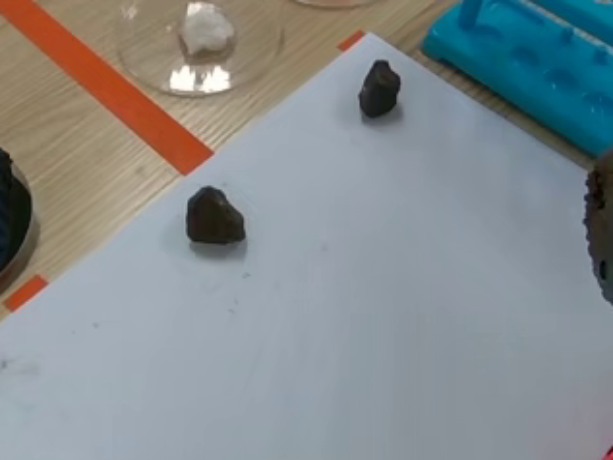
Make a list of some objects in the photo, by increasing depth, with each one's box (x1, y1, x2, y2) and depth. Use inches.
dark brown rock: [186, 187, 246, 245]; 13.4 in
dark brown rock: [358, 60, 400, 118]; 15.0 in
white rock: [180, 2, 236, 58]; 16.4 in

